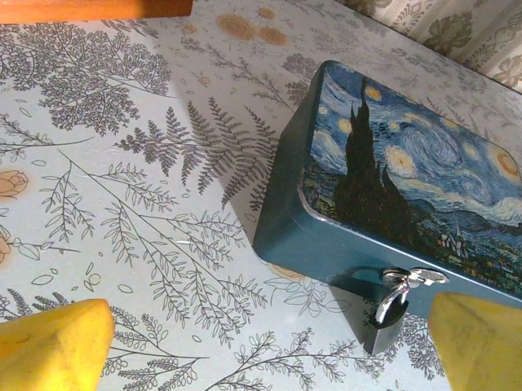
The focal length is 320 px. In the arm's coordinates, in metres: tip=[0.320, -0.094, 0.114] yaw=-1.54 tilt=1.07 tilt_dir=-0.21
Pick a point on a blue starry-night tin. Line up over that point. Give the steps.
Blue starry-night tin: pixel (408, 162)
Spot straight below the gripper: (199, 351)
Gap right in the picture: about 0.102 m
Gap up in the picture: about 0.100 m
Picture right, in the arm's axes = (cos(yaw), sin(yaw)) = (cos(-1.54), sin(-1.54)) = (0.031, -1.000)
Picture up, in the arm's axes = (-sin(yaw), cos(yaw)) = (1.000, 0.031)
Move = gap right * picture right + gap up * picture up = 0.102 * (0.031, -1.000) + 0.100 * (1.000, 0.031) = (0.103, -0.099) m
New position = tip + move = (0.320, -0.094) + (0.103, -0.099) = (0.423, -0.193) m
Length of the move = sqrt(0.103^2 + (-0.099)^2) = 0.143 m
Lined up already (within 0.02 m)? 0.143 >= 0.02, so no
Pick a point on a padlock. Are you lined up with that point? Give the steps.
Padlock: pixel (389, 314)
Spot straight below the gripper: (199, 351)
Gap right in the picture: about 0.109 m
Gap up in the picture: about 0.021 m
Picture right, in the arm's axes = (cos(yaw), sin(yaw)) = (cos(-1.54), sin(-1.54)) = (0.031, -1.000)
Picture up, in the arm's axes = (-sin(yaw), cos(yaw)) = (1.000, 0.031)
Move = gap right * picture right + gap up * picture up = 0.109 * (0.031, -1.000) + 0.021 * (1.000, 0.031) = (0.024, -0.108) m
New position = tip + move = (0.320, -0.094) + (0.024, -0.108) = (0.344, -0.202) m
Length of the move = sqrt(0.024^2 + (-0.108)^2) = 0.111 m
Lined up (within 0.02 m)? 0.111 >= 0.02, so no
